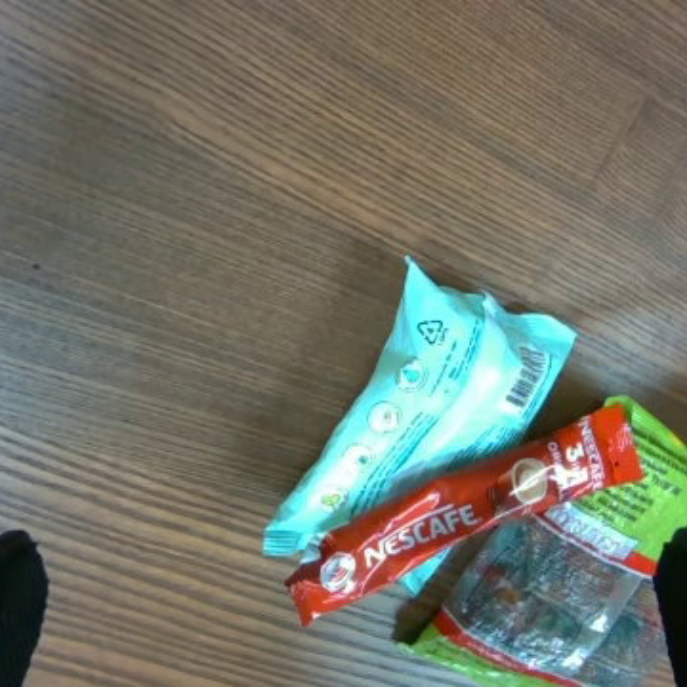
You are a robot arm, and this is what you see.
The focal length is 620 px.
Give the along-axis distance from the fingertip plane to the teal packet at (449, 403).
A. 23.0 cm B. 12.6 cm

B.

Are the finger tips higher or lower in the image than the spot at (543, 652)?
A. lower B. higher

B.

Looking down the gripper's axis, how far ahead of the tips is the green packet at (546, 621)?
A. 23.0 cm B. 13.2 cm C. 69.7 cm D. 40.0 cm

B.

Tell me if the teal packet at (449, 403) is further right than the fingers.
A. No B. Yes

B.

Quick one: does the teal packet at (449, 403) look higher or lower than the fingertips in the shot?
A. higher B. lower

A.

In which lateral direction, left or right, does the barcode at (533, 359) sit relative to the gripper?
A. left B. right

B.

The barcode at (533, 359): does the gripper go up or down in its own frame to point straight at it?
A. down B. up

A.

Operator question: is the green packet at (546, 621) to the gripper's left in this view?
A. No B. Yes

A.

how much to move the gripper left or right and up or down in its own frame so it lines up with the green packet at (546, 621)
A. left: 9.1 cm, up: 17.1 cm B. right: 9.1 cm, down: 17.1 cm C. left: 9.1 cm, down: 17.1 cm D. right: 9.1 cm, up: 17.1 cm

B.

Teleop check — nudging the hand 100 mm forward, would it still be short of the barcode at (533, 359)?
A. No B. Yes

B.

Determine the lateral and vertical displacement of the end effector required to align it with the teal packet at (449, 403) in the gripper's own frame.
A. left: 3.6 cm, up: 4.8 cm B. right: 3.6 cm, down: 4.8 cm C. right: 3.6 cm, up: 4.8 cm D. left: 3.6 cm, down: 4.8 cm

B.

